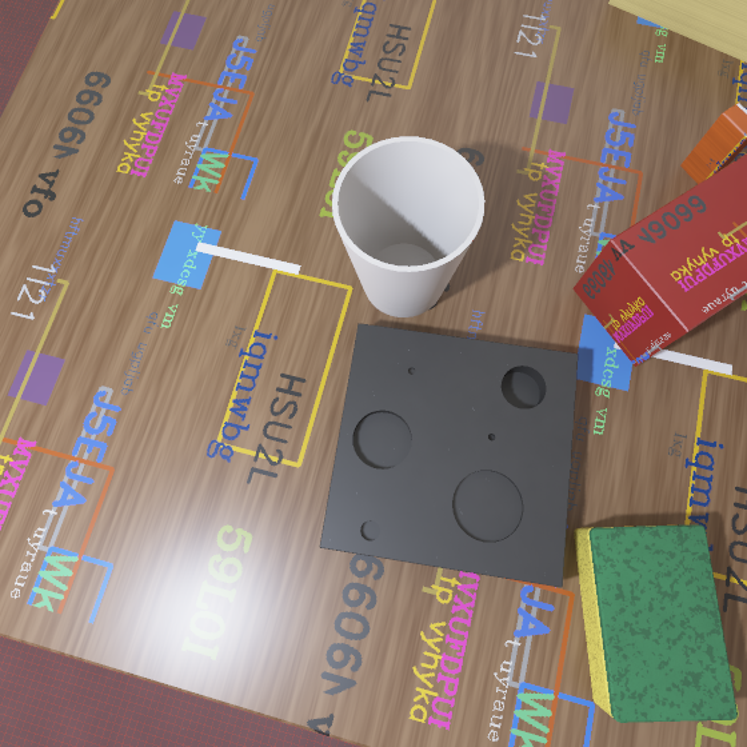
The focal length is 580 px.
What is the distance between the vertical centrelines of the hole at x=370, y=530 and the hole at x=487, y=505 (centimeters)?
~6.9cm.
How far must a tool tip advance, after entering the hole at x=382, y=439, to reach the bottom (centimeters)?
~0.7cm.
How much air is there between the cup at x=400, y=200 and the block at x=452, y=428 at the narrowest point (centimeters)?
~1.4cm.
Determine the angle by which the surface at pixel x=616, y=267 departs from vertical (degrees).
~0 degrees.
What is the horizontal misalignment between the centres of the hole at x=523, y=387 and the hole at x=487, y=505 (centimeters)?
~7.4cm.
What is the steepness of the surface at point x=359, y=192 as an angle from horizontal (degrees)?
~83 degrees.
